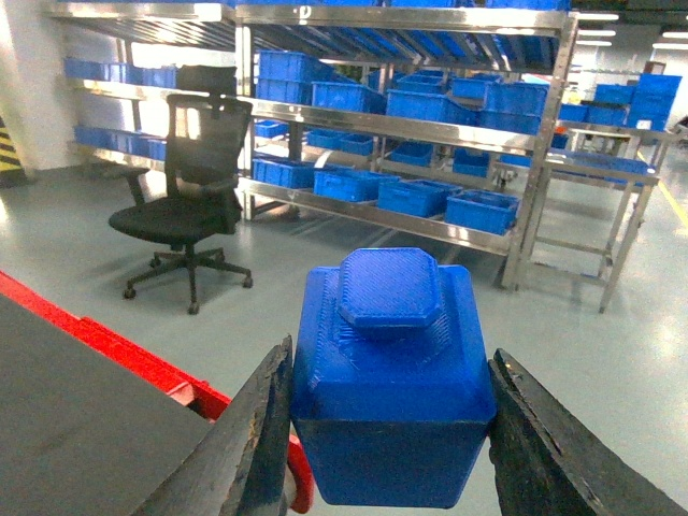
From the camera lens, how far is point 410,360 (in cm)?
8.7

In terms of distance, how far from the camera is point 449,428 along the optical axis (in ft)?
0.287

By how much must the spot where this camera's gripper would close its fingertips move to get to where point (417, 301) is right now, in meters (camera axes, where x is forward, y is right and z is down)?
(-0.015, 0.004, -0.016)

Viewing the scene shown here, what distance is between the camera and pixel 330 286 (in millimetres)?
103

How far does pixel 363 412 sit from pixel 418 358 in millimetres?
15

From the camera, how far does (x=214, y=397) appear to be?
483 millimetres

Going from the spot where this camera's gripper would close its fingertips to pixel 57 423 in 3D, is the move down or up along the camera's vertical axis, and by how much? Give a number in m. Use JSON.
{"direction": "down", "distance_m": 0.132}

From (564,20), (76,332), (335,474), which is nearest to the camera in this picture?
(335,474)

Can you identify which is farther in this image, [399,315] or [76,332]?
[76,332]

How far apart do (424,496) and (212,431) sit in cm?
6.5

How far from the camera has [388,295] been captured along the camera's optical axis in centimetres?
8.7

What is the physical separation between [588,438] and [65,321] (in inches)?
26.86

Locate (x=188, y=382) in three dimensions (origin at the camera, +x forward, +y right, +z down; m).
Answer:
(0.508, -0.194, 0.135)

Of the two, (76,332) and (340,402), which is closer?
(340,402)

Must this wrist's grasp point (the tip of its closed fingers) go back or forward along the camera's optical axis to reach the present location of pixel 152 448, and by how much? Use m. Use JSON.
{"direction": "forward", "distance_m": 0.309}

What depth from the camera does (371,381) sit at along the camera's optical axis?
86mm

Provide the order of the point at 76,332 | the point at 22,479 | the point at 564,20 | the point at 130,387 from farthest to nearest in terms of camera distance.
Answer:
the point at 564,20, the point at 76,332, the point at 130,387, the point at 22,479

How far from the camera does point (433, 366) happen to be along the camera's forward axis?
8.7 centimetres

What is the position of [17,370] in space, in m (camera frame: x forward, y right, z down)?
(0.494, -0.384, 0.118)

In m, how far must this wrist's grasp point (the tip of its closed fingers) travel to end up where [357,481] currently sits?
0.032

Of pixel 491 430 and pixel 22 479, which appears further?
pixel 22 479

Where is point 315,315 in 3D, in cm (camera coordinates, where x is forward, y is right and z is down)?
(9.9, -0.9, 1.1)

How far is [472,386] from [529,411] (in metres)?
0.012

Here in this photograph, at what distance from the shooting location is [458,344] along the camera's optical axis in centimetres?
9.0

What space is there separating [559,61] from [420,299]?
2.463 m

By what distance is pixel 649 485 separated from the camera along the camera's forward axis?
6.5 centimetres

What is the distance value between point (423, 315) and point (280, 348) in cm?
2.9
